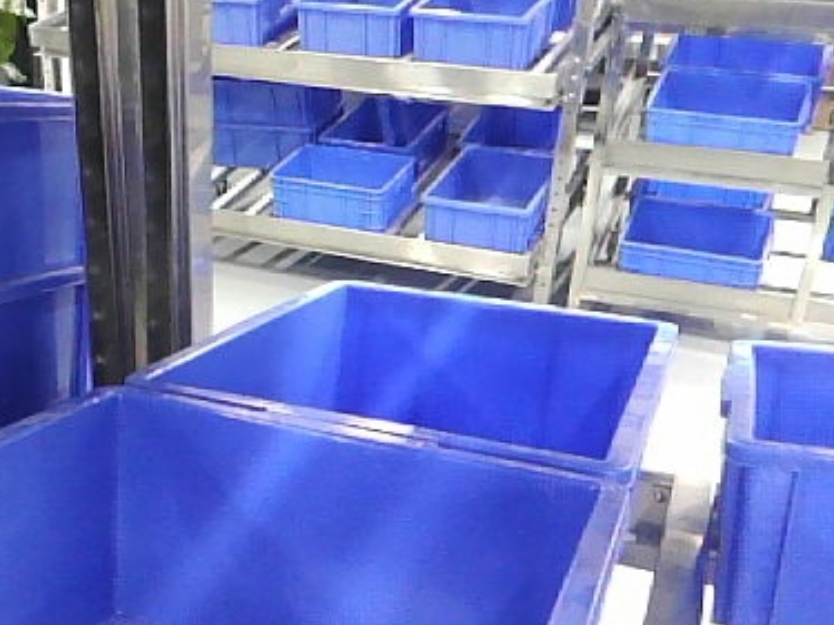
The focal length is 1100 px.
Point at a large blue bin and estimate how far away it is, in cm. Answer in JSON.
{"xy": [552, 388], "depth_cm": 104.6}
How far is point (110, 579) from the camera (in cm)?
76.3
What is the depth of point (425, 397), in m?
1.094
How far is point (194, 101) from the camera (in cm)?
92.2
